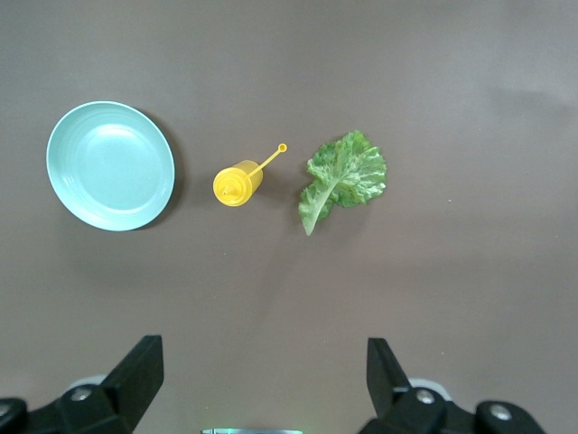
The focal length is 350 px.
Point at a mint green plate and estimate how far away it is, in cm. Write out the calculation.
Location: (109, 157)
Endpoints: (62, 118), (158, 214)
Apparent size = √((158 − 62)² + (214 − 118)²) = 136 px
Physical size ≈ 19.9 cm
Distance = focal length × physical size / apparent size = 350 × 19.9 / 136 = 51.2 cm
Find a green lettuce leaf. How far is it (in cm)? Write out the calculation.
Location: (348, 167)
Endpoints: (300, 198), (380, 154)
Apparent size = √((380 − 300)² + (198 − 154)²) = 91 px
Physical size ≈ 14.2 cm
Distance = focal length × physical size / apparent size = 350 × 14.2 / 91 = 54.6 cm
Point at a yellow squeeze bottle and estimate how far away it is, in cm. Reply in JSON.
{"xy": [237, 181], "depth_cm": 41.1}
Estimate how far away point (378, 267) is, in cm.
59.4
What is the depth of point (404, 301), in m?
0.608
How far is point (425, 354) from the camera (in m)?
0.631
